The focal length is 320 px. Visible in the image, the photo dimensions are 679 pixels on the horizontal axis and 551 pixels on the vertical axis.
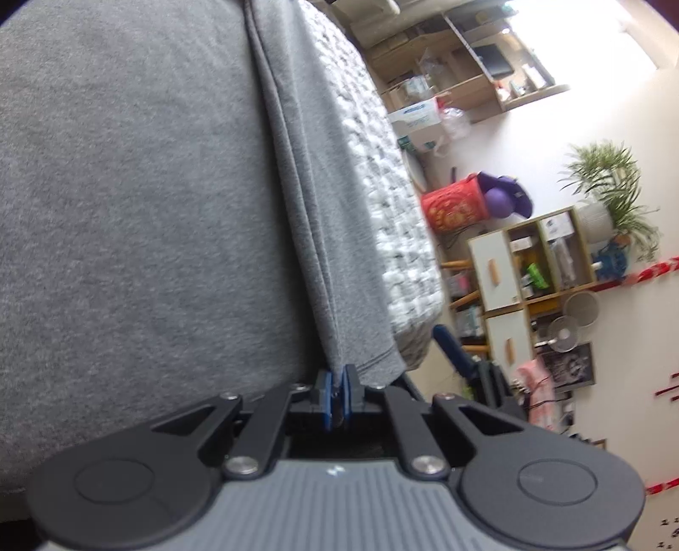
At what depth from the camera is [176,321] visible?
9.5 cm

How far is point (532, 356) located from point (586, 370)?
45.1 centimetres

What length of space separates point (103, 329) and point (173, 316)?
2.5cm

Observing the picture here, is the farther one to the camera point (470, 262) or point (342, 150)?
point (470, 262)

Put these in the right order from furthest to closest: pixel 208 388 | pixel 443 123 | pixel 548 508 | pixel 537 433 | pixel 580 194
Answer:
pixel 443 123 > pixel 580 194 > pixel 208 388 > pixel 537 433 > pixel 548 508

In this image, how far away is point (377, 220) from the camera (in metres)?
0.228

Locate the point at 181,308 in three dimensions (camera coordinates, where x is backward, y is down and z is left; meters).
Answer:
(-0.098, 0.003, 0.051)

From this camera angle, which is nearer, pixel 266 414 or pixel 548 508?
pixel 548 508

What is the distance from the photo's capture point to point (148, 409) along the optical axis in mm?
81

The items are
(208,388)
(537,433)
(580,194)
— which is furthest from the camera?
(580,194)

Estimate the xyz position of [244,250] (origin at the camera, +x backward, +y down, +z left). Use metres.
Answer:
(-0.125, -0.020, 0.037)

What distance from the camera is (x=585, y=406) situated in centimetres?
130.4

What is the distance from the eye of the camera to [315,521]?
4.5 centimetres

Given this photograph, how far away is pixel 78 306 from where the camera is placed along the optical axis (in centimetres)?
6.8

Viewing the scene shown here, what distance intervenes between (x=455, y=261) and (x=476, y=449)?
1647 millimetres

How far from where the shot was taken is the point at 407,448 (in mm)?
64

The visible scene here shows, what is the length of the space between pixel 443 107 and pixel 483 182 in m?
0.537

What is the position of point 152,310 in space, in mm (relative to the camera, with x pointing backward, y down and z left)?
(-89, 4, 58)

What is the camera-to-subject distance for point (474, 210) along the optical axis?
4.922ft

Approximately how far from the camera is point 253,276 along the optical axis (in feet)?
0.413

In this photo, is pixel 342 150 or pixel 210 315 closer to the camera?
pixel 210 315

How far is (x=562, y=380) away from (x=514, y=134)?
1.443 m

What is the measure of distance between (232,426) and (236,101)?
15.2 centimetres
